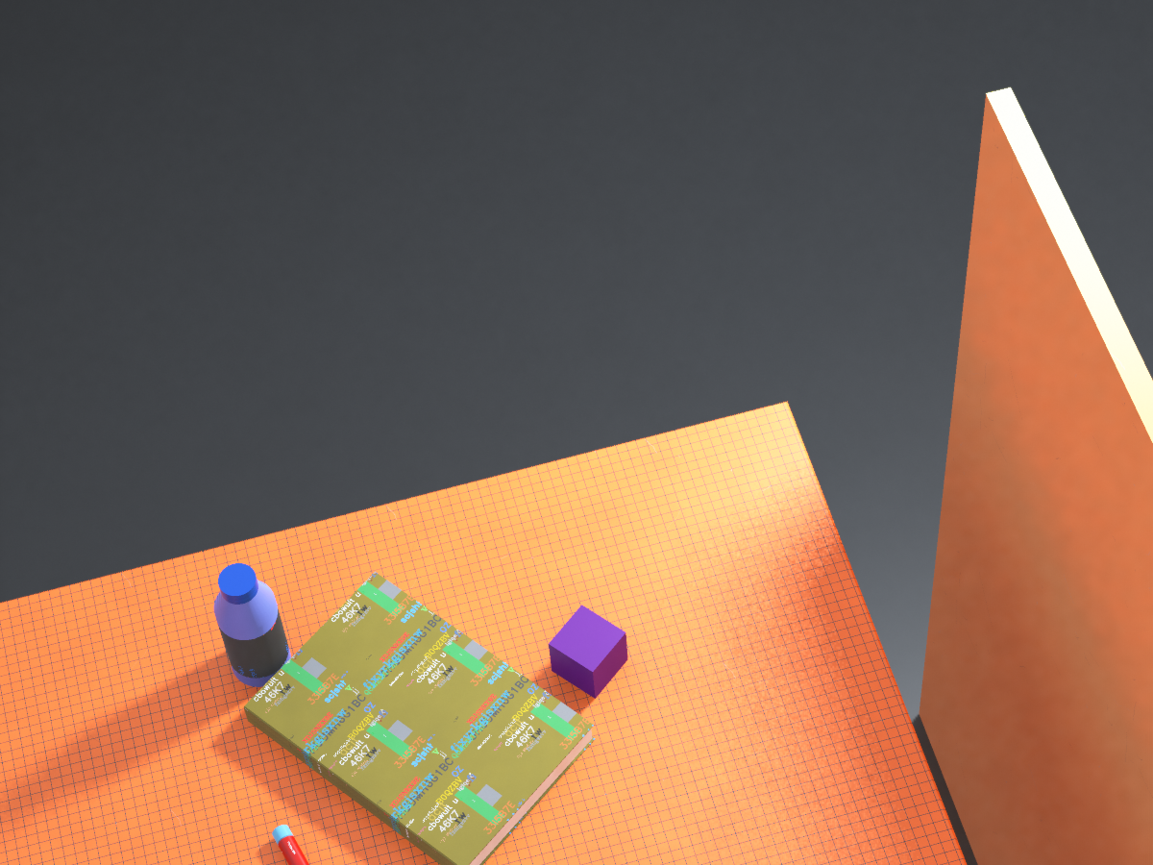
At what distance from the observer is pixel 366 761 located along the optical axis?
2166mm

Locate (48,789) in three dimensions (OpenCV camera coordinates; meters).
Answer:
(-0.423, 0.286, 2.194)

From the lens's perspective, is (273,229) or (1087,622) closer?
(1087,622)

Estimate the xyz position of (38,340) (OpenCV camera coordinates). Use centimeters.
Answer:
(-64.6, -11.0, 329.3)

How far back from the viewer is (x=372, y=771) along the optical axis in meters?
2.161

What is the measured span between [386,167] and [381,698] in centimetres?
133.6

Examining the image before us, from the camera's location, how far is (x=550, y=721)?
7.145ft

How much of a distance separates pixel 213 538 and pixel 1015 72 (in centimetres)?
117.0

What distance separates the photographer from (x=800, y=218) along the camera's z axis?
131.36 inches

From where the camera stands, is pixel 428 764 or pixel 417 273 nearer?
pixel 428 764

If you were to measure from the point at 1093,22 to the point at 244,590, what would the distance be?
5.764 feet

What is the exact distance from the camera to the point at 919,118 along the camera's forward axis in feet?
11.205

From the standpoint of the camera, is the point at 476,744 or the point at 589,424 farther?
the point at 589,424

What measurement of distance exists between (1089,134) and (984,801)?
100.6 centimetres

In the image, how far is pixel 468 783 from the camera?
2151 millimetres

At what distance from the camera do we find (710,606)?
2.257 meters

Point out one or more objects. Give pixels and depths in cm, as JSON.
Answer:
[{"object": "book", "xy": [420, 725], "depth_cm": 218.2}, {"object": "bottle", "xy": [250, 626], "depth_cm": 216.0}]

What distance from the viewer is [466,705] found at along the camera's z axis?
218.9 centimetres
